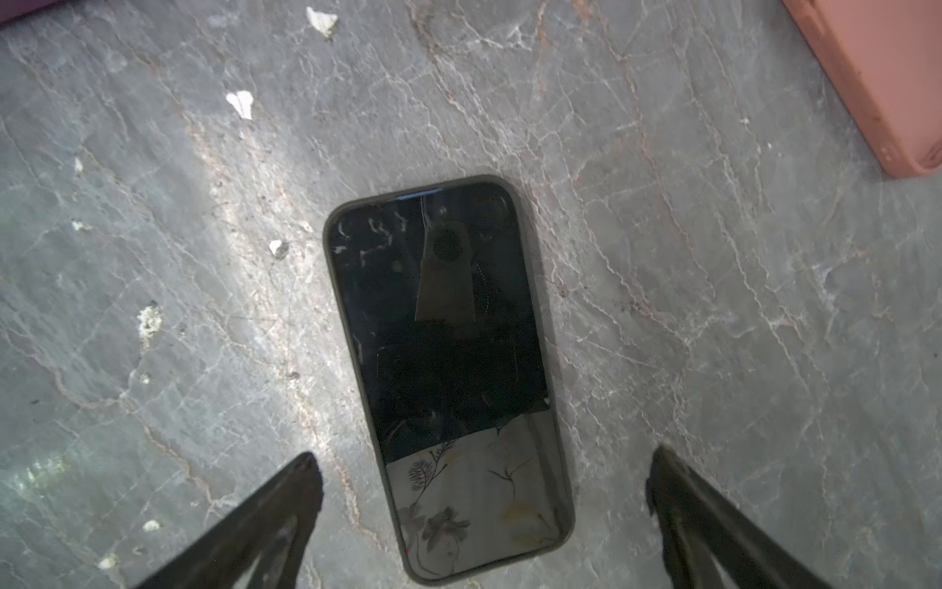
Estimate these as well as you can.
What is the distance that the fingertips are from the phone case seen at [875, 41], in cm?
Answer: It's 24.0 cm.
